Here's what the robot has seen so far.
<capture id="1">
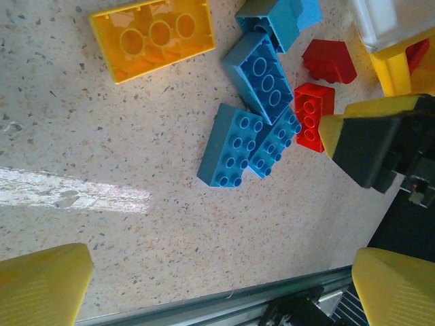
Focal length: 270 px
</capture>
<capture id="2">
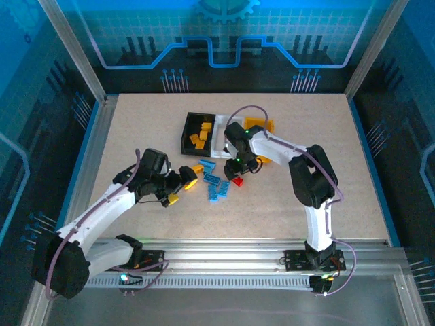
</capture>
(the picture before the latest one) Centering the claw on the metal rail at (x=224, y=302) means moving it 1 centimeter right and 24 centimeters down.
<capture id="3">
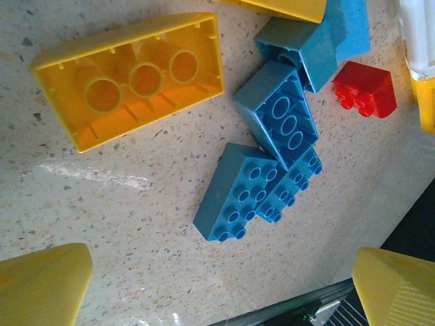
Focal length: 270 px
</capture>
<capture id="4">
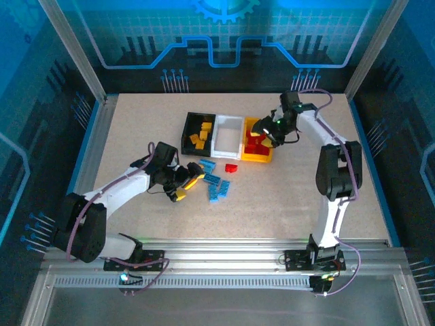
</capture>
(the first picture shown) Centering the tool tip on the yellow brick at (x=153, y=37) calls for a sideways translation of 4 centimeters left.
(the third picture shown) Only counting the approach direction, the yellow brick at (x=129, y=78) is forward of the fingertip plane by 3 centimeters.
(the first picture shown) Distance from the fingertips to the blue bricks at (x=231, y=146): 12 centimeters.
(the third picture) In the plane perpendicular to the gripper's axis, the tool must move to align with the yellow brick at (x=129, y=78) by 3 centimeters left and 6 centimeters up.
